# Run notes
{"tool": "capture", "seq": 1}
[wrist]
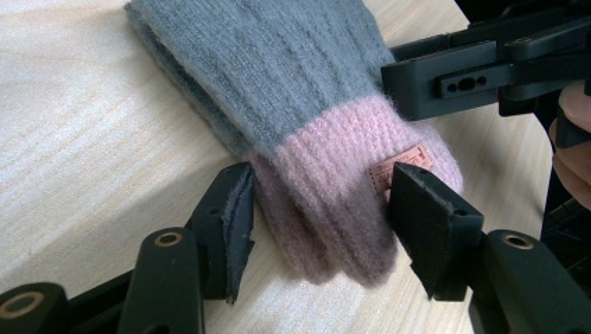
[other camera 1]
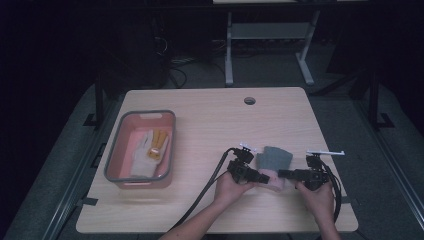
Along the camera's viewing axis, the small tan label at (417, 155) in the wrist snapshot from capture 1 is 4.7 inches out.
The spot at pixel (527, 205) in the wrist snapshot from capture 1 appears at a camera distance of 8.6 inches.
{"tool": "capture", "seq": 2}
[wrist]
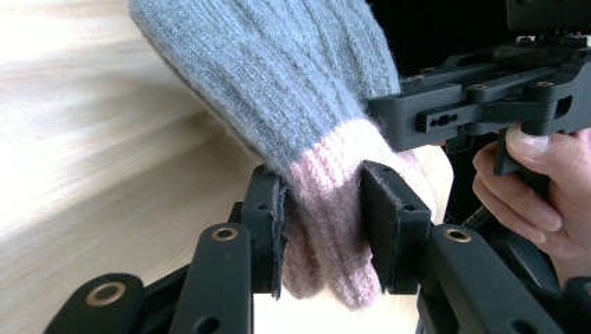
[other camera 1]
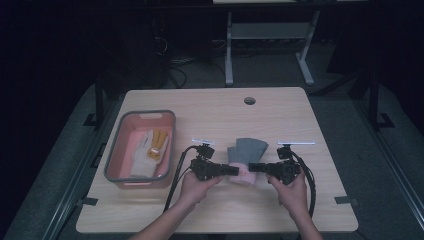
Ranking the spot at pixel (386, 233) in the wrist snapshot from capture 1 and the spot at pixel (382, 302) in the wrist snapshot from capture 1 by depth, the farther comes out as the spot at pixel (382, 302) in the wrist snapshot from capture 1.
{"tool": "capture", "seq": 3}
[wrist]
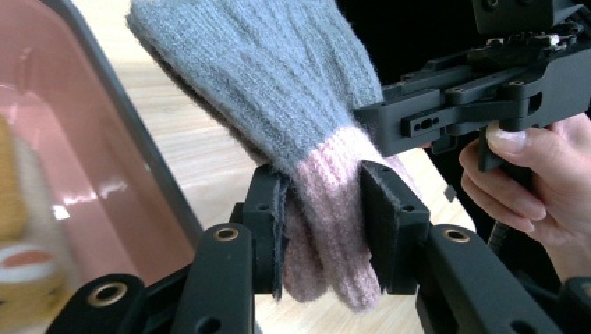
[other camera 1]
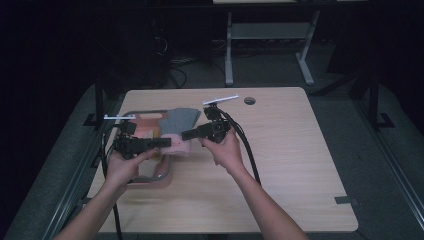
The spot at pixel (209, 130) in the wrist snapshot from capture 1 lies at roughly 4.4 inches from the camera.
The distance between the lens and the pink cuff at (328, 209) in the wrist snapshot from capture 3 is 3.5 inches.
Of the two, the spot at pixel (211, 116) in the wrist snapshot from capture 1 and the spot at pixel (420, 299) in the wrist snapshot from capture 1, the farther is the spot at pixel (420, 299) in the wrist snapshot from capture 1.
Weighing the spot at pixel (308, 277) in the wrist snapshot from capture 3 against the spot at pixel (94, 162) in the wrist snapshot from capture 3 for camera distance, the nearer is the spot at pixel (308, 277) in the wrist snapshot from capture 3.
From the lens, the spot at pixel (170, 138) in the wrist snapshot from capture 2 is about 6.1 inches away.
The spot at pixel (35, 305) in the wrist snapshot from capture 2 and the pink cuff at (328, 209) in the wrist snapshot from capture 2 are 4.1 inches apart.
